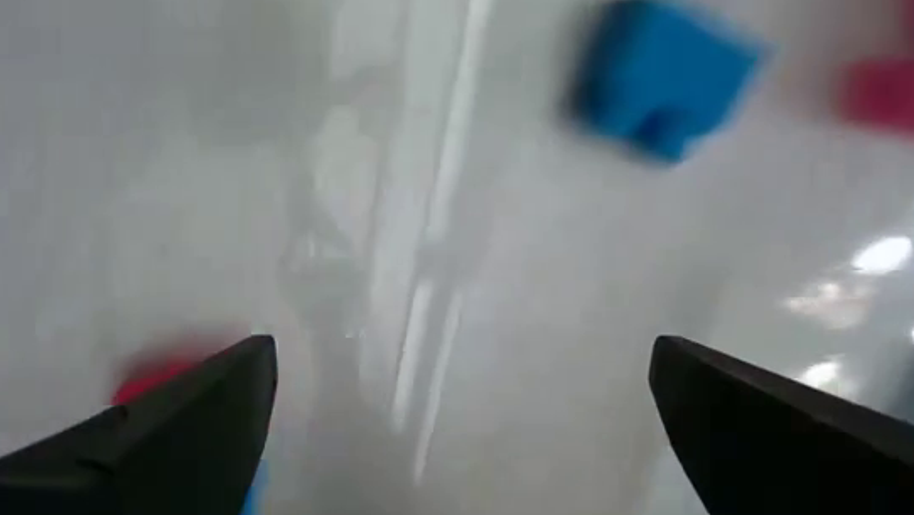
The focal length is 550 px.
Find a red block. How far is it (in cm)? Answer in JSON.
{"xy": [897, 90], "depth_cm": 26.0}
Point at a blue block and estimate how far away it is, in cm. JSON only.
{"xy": [670, 65], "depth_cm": 22.8}
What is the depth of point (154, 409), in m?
0.072
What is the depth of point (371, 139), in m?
0.245
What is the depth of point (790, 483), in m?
0.073
